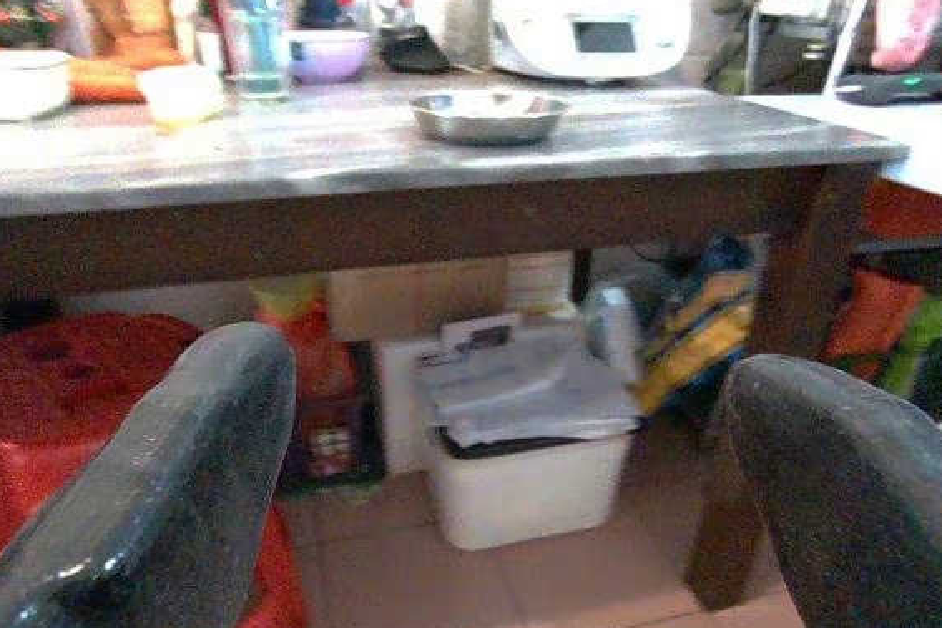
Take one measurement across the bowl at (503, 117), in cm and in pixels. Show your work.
True size ≈ 13.3 cm
Endpoints: (416, 117), (560, 117)
Size in pixels = 560 - 416 = 144 px
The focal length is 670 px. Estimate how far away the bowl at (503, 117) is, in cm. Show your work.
Depth = focal length * true size / size in pixels = 670 * 13.3 / 144 = 61.9 cm
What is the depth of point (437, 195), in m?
0.555
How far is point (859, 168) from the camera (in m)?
0.682
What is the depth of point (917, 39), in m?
0.955
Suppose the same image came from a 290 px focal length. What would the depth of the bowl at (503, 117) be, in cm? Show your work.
Depth = focal length * true size / size in pixels = 290 * 13.3 / 144 = 26.8 cm
